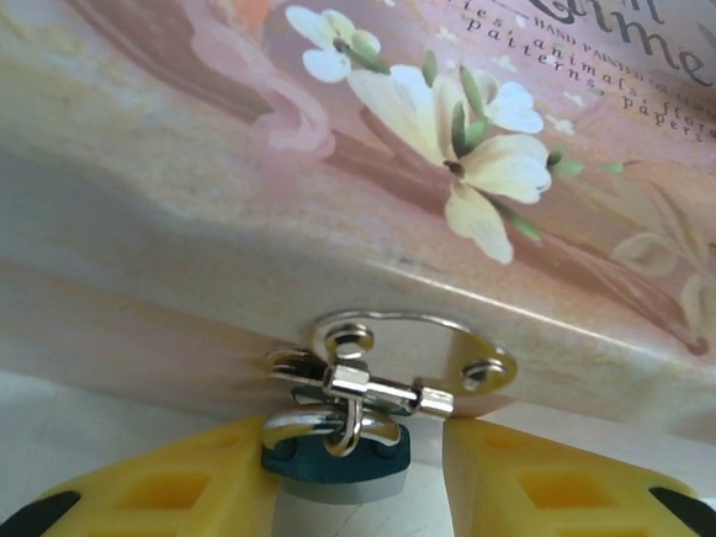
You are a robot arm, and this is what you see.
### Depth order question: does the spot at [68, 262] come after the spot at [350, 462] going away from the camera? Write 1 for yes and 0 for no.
0

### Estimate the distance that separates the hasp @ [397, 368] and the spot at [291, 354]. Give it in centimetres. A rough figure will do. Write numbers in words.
two centimetres

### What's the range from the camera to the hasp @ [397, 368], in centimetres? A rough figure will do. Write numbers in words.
six centimetres

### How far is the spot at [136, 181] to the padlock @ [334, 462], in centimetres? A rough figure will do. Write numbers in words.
six centimetres

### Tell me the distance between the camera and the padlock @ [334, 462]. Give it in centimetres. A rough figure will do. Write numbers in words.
eight centimetres

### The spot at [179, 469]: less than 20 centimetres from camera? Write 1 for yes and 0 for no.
1

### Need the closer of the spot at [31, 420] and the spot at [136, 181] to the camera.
the spot at [136, 181]

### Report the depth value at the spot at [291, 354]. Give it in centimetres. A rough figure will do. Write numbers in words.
seven centimetres

